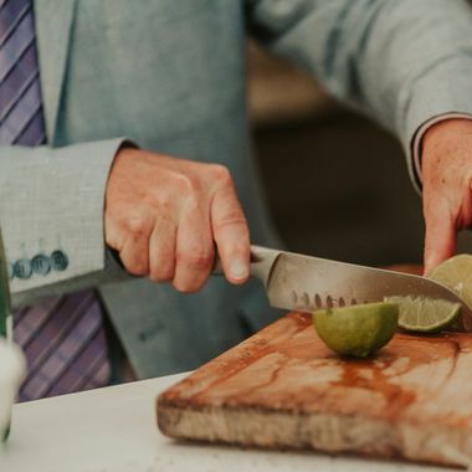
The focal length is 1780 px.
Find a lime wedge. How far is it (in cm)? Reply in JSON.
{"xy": [357, 328], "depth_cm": 106.3}
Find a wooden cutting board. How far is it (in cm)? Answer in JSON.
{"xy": [421, 378], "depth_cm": 105.1}
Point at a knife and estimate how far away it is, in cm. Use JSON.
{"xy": [340, 285], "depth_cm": 115.7}
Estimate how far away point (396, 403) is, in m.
1.009
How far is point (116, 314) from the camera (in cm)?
138.9
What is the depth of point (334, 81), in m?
1.548
